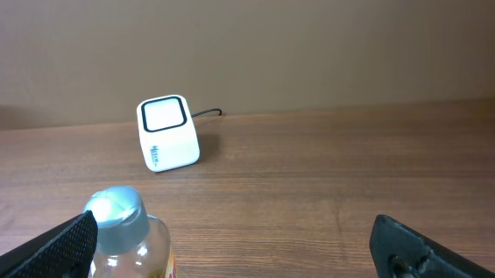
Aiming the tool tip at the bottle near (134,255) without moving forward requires 5.5 centimeters left and 5.9 centimeters down.
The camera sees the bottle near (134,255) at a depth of 15.5 centimeters.
